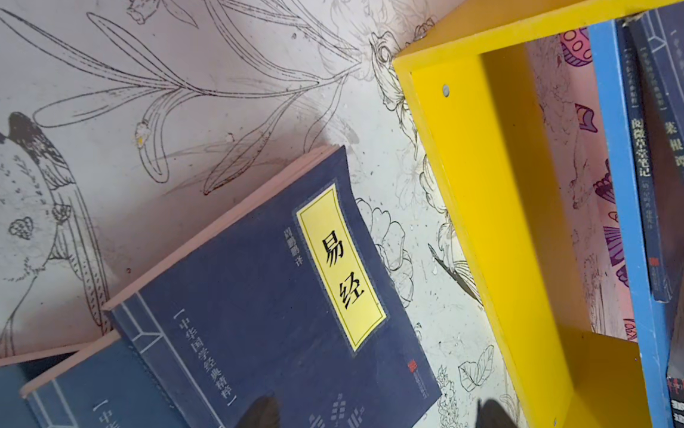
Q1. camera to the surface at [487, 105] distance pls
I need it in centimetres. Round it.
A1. approximately 36 cm

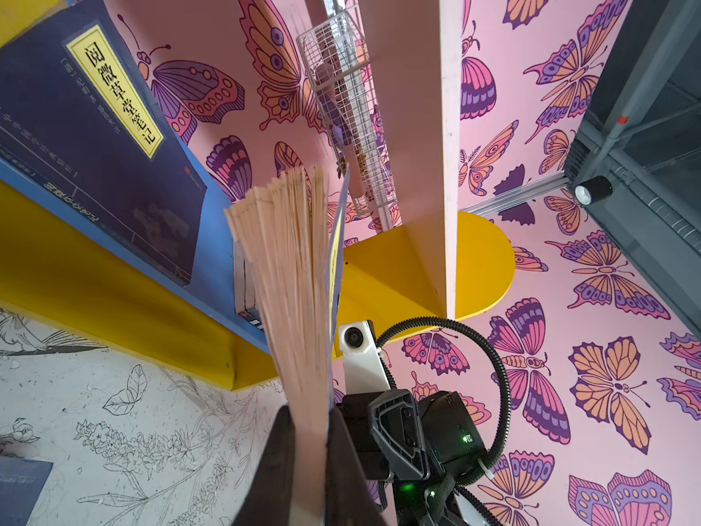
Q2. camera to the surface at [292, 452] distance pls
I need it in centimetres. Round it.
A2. approximately 7 cm

